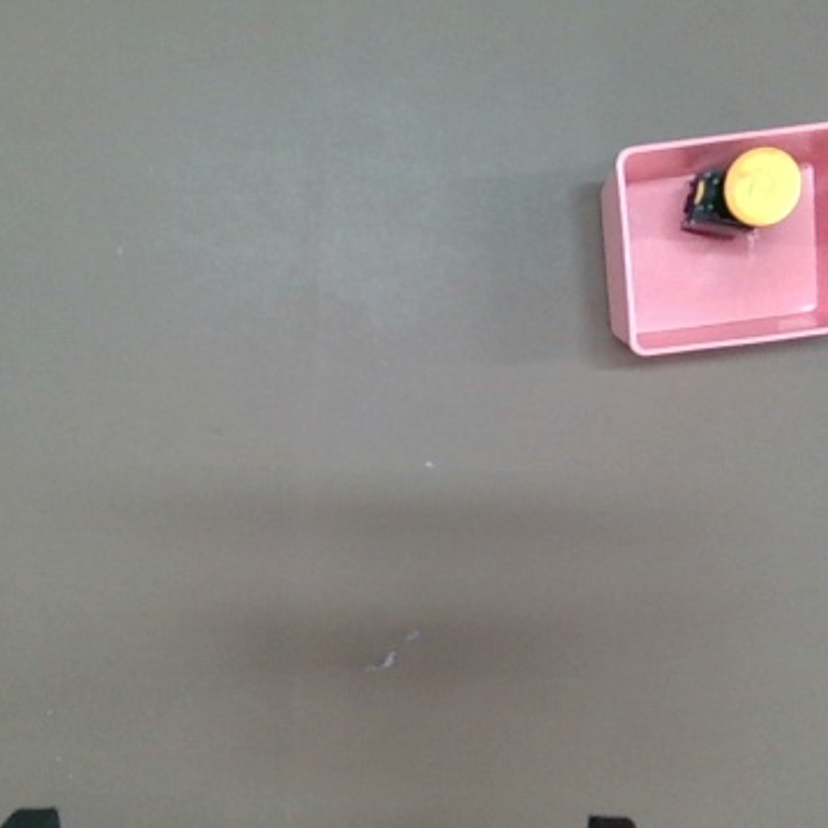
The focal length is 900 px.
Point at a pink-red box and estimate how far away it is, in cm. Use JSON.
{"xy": [803, 277], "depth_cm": 54.4}
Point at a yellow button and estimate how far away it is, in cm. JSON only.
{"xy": [762, 181], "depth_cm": 45.6}
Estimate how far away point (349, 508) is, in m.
0.57
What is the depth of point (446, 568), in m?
0.58
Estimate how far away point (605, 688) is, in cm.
60.0
